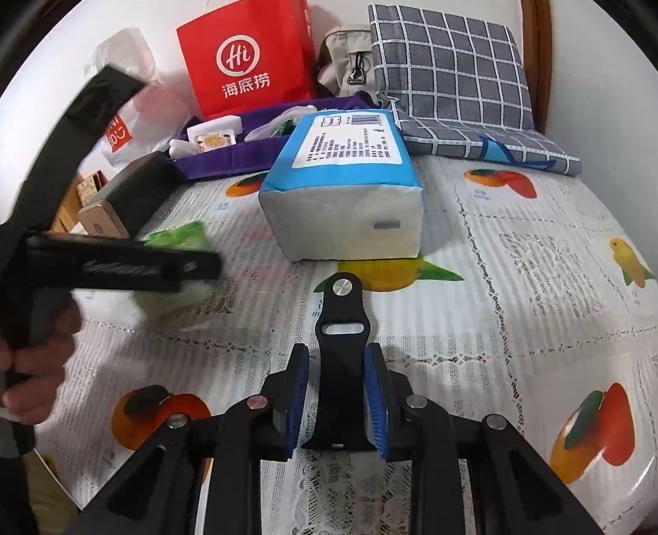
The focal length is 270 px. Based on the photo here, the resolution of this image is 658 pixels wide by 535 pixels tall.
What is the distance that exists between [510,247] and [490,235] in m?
0.02

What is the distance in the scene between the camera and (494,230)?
171mm

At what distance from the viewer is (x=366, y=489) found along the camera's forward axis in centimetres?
8.0

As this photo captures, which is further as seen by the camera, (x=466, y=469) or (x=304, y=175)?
(x=304, y=175)

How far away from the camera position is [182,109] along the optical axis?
41.9 cm

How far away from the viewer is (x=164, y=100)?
0.38m

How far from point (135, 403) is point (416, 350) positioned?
6.58 inches

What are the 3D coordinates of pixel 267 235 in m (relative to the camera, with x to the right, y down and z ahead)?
(-0.048, -0.025, 0.202)

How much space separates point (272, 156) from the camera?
0.901 ft

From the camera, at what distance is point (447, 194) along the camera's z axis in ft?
0.68

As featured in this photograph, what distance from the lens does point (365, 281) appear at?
0.15 m

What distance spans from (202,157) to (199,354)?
0.820 feet

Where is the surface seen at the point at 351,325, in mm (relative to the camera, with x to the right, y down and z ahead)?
(12, 29, 133)

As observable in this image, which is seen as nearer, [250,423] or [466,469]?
[250,423]

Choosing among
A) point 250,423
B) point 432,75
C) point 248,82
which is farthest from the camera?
point 248,82

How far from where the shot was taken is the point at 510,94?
28.6 centimetres

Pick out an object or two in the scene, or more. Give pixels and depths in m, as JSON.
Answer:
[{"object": "black strap", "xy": [341, 362], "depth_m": 0.116}, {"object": "pack", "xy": [180, 239], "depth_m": 0.176}]

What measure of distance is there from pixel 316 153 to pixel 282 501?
0.19 metres
